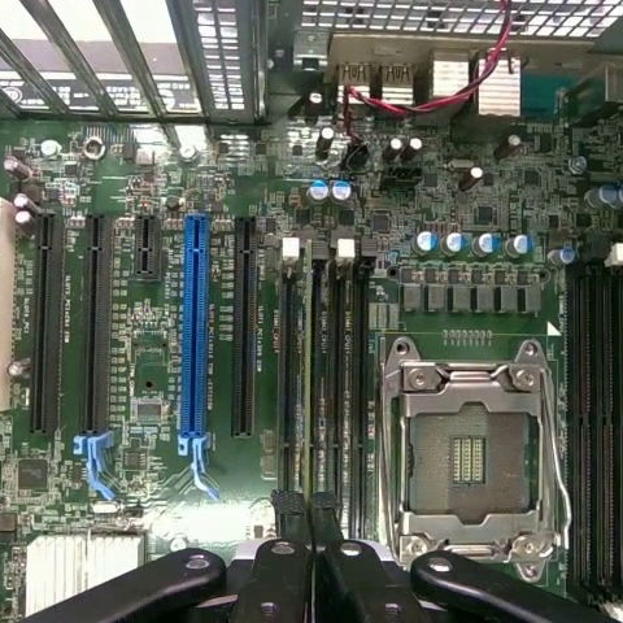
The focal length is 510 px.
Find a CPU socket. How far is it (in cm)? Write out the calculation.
Location: (479, 487)
Opposite edges: (382, 457), (560, 461)
Size in the image = √((560 − 382)² + (461 − 457)²) = 178 px
Real size ≈ 7.7 cm
Depth = focal length × real size / size in the image = 510 × 7.7 / 178 = 22.1 cm
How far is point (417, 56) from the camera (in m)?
0.198
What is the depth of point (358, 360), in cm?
21.6
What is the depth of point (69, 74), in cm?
18.3
